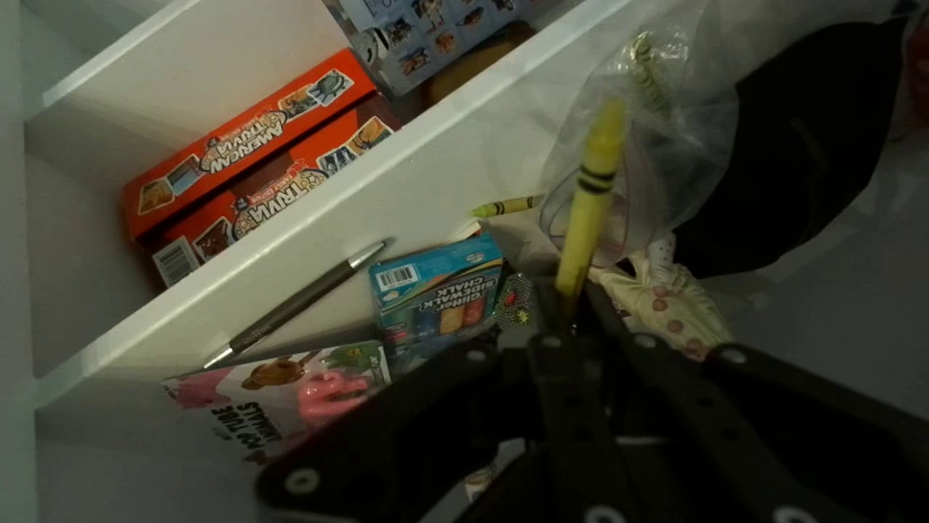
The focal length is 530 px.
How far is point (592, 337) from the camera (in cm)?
14.7
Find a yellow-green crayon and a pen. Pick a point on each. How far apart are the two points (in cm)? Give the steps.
Yellow-green crayon: pixel (504, 207), depth ≈ 36.0 cm
Pen: pixel (297, 305), depth ≈ 32.7 cm
Difference in the image plane ≈ 14.4 cm
Depth difference = 36.0 − 32.7 = 3.3 cm
Straight-line distance = √(difference in the image plane² + depth difference²) = √(14.4² + 3.3²) = 14.8 cm
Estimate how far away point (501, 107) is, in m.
0.300
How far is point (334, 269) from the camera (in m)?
0.327
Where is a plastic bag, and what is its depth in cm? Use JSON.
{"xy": [675, 138], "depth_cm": 32.7}
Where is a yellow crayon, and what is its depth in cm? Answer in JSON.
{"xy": [591, 189], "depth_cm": 13.2}
